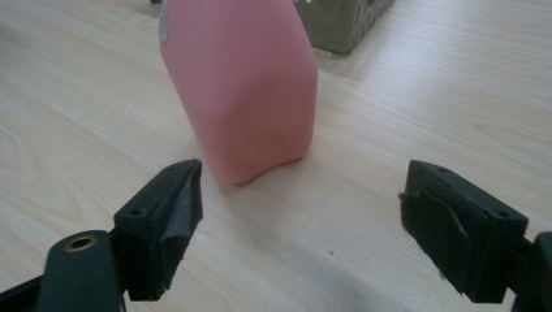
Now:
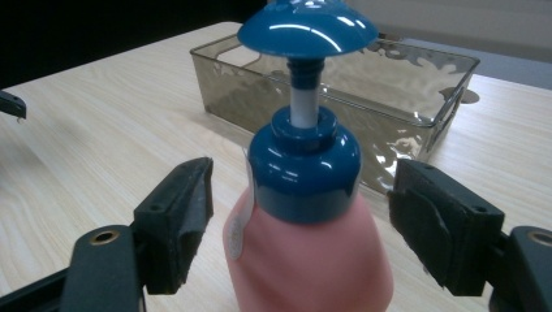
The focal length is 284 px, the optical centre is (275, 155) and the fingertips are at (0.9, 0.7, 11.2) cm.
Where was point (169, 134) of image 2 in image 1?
[113, 25]
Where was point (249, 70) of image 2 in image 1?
out of view
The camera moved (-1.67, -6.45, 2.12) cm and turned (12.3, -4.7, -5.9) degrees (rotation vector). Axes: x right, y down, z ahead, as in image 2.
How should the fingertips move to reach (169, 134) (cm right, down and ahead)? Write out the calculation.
Same point in image 1: (113, 25)
Lens distortion: small
With the camera's turn undone = (113, 25) rotated by (-12.3, 4.7, 5.9) degrees = (162, 84)
Parallax in y = 84 - 134 = -50 px
Pixels from centre = 84 - 155 = -71 px
Depth = (focal length * move down - pixels from centre * move ahead) / parallax = (284 * (-6.45) - (-71) * 2.12) / (-50) = (-1831.8 - (-150.52)) / (-50) = -1681.28 / (-50) = 33.6 cm
Right of the camera = (x - centre x) * depth / focal length = (169 - 275) * 33.6 / 284 = -12.5 cm
Down from the camera = (y - centre y) * depth / focal length = (134 - 155) * 33.6 / 284 = -2.5 cm
From the fingertips = (right, down, depth) - fingertips = (-12.5, -2.5, 33.6) - (0.9, 0.7, 11.2) = (-13.4, -3.2, 22.4) cm
Between the fingers? no
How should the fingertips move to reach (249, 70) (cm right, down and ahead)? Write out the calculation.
Same point in image 1: out of view, so can't triangulate
Estimated depth ≈ 26.5 cm
Right of the camera = (x - centre x) * depth / focal length = (249 - 275) * 26.5 / 284 = -2.4 cm
Down from the camera = (y - centre y) * depth / focal length = (70 - 155) * 26.5 / 284 = -7.9 cm
From the fingertips = (right, down, depth) - fingertips = (-2.4, -7.9, 26.5) - (0.9, 0.7, 11.2) = (-3.3, -8.6, 15.3) cm
Between the fingers? no
